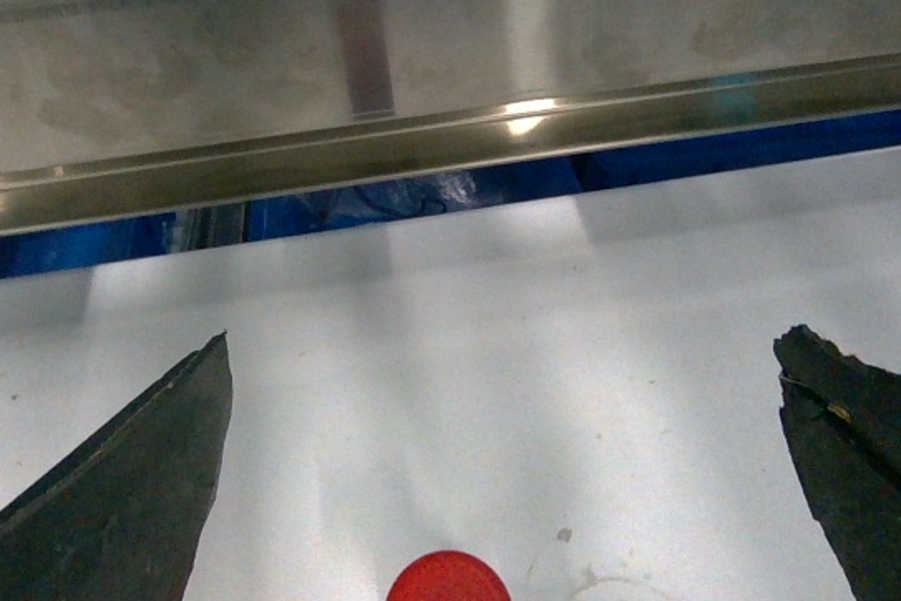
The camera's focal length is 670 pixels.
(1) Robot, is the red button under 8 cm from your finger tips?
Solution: No
